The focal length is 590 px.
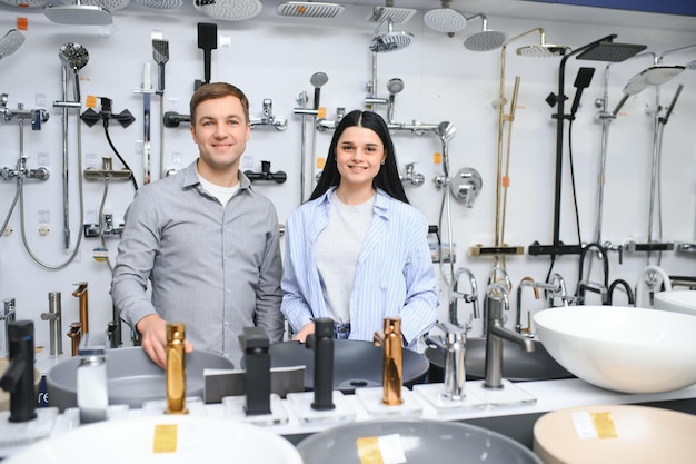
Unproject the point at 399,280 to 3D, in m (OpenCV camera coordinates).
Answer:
(0.18, 0.17, 2.09)

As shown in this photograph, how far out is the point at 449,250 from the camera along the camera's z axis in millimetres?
3756

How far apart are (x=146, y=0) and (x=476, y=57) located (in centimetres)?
201

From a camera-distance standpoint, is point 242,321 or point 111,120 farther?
point 111,120

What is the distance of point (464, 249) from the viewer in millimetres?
3852

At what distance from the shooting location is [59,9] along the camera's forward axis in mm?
2729

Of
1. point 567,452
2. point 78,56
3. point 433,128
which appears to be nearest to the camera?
point 567,452

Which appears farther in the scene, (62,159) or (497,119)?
(497,119)

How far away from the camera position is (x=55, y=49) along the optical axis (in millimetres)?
3230

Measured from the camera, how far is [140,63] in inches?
130

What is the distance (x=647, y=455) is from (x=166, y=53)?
9.55 ft

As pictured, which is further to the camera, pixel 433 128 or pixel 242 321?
pixel 433 128

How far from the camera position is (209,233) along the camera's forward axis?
211 cm

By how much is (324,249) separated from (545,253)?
2.28 meters

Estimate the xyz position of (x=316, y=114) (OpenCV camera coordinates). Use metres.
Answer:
(-0.18, -0.69, 3.45)

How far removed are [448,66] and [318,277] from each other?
2.21 metres

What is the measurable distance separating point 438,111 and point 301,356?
2526 mm

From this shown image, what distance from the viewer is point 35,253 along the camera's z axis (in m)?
3.27

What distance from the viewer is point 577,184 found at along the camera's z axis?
13.2 ft

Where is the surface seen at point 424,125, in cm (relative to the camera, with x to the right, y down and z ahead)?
(47, -66, 365)

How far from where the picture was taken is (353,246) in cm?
211

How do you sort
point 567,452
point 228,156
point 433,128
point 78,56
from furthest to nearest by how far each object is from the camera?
point 433,128 > point 78,56 > point 228,156 > point 567,452

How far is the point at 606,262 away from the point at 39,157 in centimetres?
331
